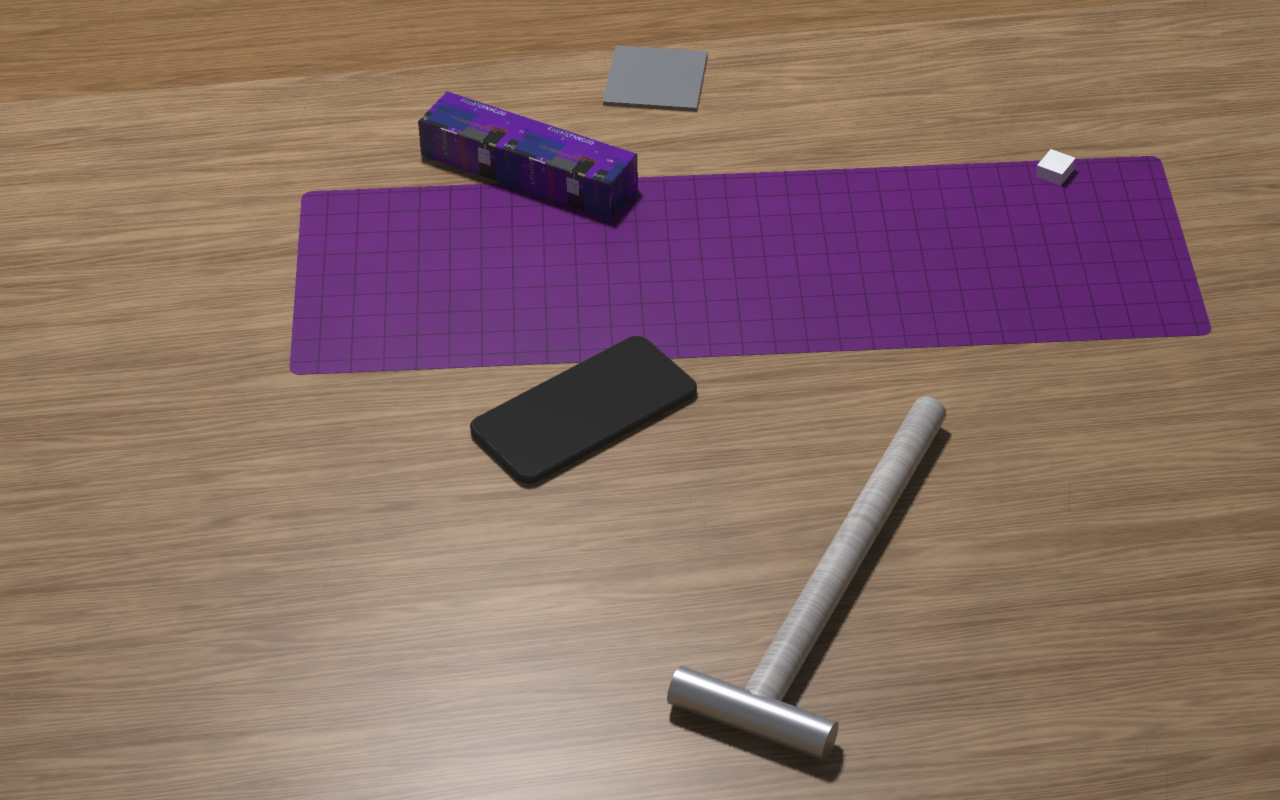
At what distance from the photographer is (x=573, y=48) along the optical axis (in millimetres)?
3601

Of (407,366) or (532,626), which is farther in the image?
(407,366)

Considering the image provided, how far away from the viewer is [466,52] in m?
3.598

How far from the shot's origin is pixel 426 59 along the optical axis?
11.774 feet

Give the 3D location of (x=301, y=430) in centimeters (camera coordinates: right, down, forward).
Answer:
(-24.7, 2.2, 195.1)

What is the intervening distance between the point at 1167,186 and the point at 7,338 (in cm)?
91.4

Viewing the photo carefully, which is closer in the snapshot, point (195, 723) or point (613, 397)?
point (195, 723)

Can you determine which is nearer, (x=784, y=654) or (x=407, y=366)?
(x=784, y=654)

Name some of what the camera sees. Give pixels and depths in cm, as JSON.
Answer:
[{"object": "hammer", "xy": [813, 609], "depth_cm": 178.5}, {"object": "tile", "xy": [655, 78], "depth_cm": 224.2}]

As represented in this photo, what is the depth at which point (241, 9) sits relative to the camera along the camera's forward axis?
3678 mm

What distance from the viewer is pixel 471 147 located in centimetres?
214.2

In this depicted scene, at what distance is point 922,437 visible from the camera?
190.4cm

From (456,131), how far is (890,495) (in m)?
0.509

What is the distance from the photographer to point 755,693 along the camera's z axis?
1732mm

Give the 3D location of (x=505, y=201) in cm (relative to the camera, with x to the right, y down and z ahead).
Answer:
(-10.7, -15.8, 213.5)

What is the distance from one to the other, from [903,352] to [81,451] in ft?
1.997

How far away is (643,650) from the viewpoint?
5.885 feet

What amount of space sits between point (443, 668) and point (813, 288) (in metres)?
0.460
